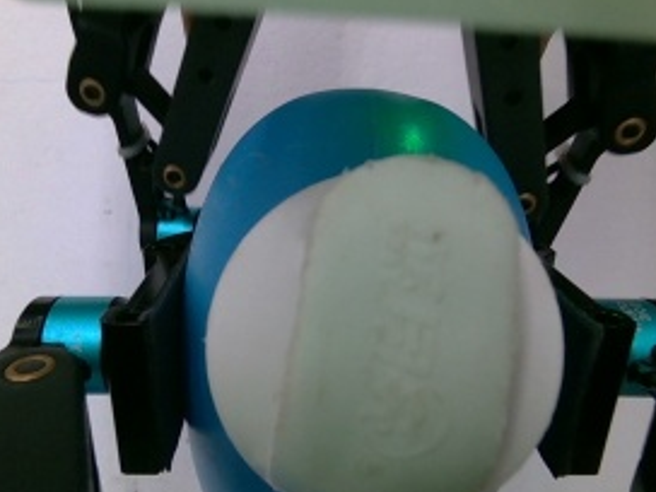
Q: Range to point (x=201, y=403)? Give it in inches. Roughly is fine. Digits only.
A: 3
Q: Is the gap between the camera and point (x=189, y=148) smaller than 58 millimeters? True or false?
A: false
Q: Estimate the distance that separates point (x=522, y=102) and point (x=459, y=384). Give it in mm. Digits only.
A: 76
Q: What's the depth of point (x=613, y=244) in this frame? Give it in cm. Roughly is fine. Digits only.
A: 28
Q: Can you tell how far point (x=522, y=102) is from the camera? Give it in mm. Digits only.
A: 113
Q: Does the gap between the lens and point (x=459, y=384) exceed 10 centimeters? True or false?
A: false
